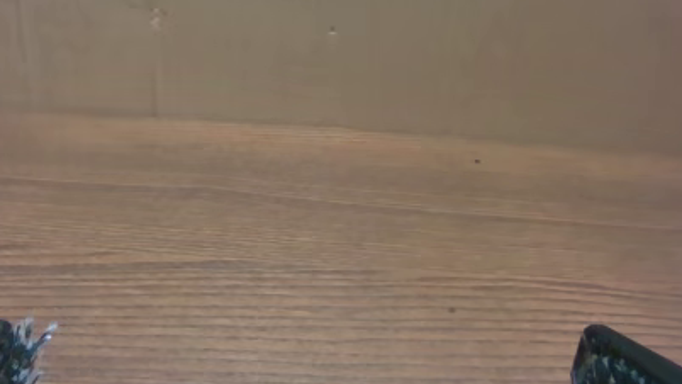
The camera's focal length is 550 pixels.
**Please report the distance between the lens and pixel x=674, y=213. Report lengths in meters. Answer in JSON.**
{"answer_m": 0.535}

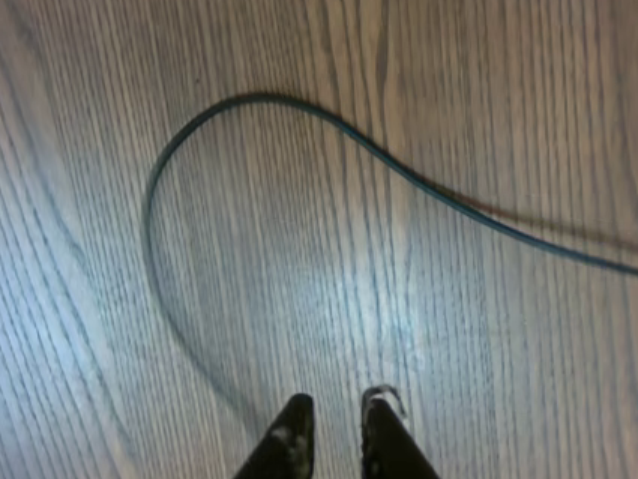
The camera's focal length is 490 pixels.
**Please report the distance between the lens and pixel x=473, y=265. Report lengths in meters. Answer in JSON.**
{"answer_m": 0.245}

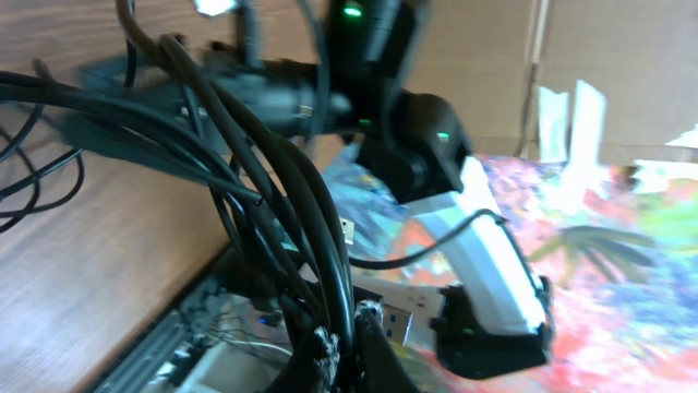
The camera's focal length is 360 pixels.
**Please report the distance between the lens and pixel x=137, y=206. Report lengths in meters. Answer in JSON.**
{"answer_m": 0.442}

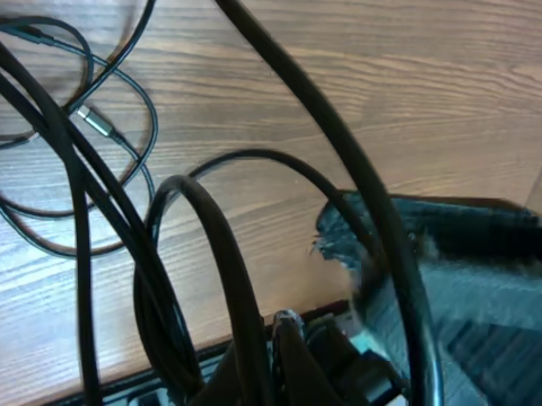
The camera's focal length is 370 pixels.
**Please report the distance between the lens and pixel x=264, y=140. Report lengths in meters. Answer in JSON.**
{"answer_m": 0.378}

